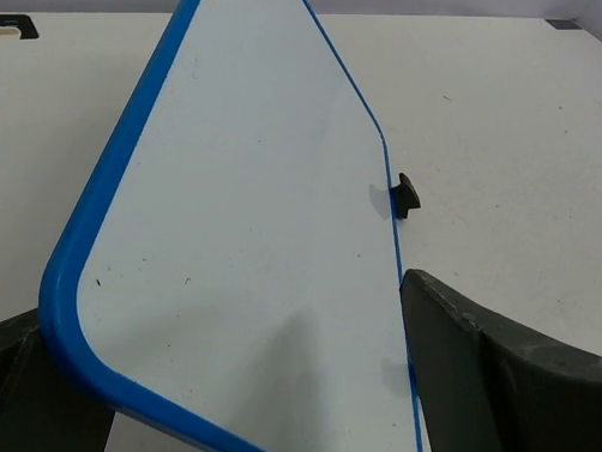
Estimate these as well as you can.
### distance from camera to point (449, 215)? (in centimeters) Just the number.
40.6

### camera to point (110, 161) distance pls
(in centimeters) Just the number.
11.1

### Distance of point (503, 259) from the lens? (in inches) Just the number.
15.5

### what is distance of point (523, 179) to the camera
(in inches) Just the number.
19.1

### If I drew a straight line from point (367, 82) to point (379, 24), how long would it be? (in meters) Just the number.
0.158

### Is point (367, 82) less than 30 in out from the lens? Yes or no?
Yes

